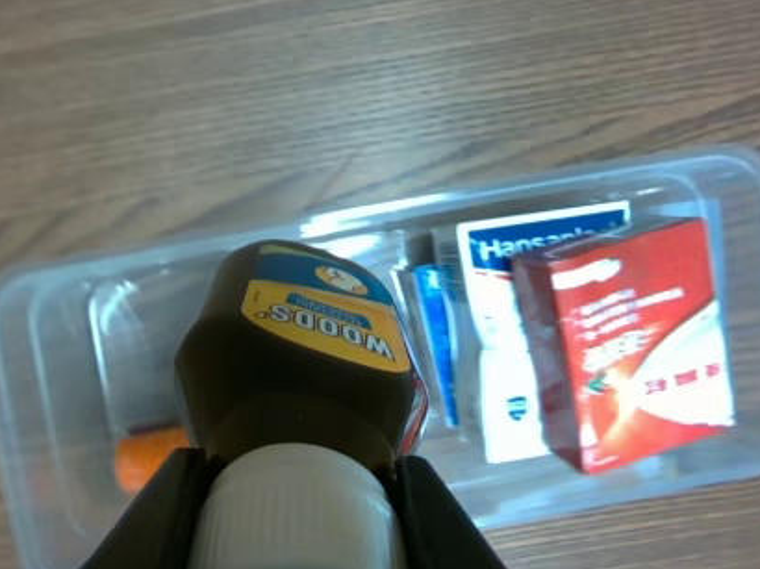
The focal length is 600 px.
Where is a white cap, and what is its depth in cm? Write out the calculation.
Location: (299, 529)
Opposite edges: (199, 522), (395, 522)
Apparent size = 395 - 199 = 196 px
Real size ≈ 2.5 cm
Distance = focal length × real size / apparent size = 600 × 2.5 / 196 = 7.7 cm
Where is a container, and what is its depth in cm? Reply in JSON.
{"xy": [84, 317], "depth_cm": 32.8}
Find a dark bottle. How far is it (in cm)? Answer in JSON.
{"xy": [295, 364], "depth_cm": 10.4}
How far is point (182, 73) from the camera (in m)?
0.326
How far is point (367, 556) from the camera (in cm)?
7.0
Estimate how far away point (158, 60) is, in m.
0.326
